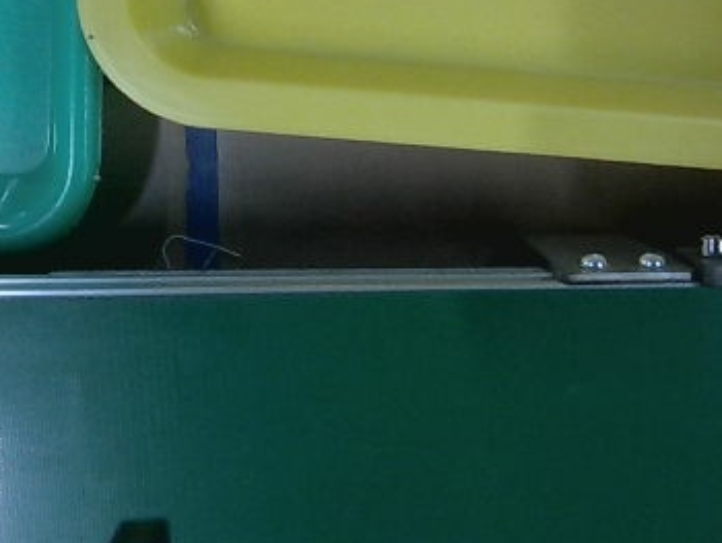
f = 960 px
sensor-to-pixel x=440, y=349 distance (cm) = 23.9
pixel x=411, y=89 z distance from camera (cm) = 27.1
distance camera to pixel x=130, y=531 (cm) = 14.4
